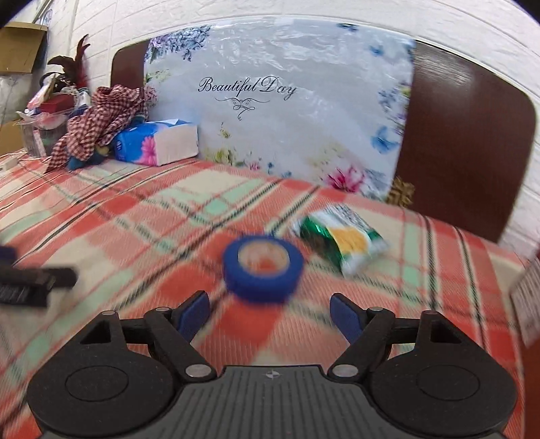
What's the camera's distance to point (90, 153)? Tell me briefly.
Around 33.0 cm.
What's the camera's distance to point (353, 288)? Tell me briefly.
Around 18.2 cm.
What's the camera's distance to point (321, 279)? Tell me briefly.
Around 18.8 cm.
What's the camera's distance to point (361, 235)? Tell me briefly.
Around 20.0 cm.
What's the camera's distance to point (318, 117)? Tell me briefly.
Around 32.0 cm.
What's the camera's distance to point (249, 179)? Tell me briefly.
Around 32.7 cm.
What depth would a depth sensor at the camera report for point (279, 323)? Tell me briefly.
15.0 cm.
